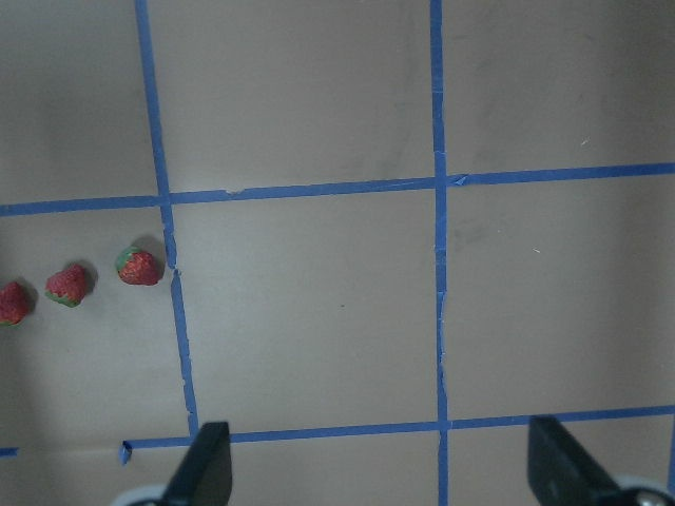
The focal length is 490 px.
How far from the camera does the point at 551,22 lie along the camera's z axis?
1.320 ft

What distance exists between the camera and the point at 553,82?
0.412 metres

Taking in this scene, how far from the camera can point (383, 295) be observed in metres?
0.448

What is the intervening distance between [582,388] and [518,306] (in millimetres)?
108

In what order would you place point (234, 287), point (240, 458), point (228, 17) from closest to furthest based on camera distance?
point (228, 17)
point (234, 287)
point (240, 458)

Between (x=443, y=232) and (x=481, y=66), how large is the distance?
14.2 centimetres

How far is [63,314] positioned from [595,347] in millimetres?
495

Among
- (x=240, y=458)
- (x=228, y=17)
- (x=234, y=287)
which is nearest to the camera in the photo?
(x=228, y=17)

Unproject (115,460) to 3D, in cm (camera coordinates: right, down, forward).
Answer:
(-21.9, 20.1, 47.8)

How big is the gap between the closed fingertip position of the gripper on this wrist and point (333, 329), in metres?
0.294

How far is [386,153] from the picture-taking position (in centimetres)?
42.2

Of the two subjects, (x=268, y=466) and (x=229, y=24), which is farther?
(x=268, y=466)

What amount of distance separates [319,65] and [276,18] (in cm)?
5.0

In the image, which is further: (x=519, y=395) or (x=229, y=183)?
(x=519, y=395)

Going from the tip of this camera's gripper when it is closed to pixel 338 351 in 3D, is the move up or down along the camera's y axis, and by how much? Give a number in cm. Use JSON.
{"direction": "down", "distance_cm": 3.3}

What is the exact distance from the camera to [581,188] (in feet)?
1.414

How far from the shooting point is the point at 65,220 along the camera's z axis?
16.88 inches

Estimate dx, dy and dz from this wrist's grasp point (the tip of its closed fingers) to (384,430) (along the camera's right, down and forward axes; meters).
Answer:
(0.032, 0.113, 0.316)

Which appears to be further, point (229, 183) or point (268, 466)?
point (268, 466)

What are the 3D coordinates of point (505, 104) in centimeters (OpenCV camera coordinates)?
(14.2, -12.8, 41.6)

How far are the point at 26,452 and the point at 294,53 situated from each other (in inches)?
17.90

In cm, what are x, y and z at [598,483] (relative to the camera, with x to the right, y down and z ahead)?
(5.9, 5.2, 11.0)

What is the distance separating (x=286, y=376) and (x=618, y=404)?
0.323 metres

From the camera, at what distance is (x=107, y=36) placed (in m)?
0.399

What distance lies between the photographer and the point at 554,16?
0.402m

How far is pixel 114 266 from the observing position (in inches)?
17.24

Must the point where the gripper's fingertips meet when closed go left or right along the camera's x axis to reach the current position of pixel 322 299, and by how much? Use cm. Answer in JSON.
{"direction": "left", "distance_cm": 2.8}
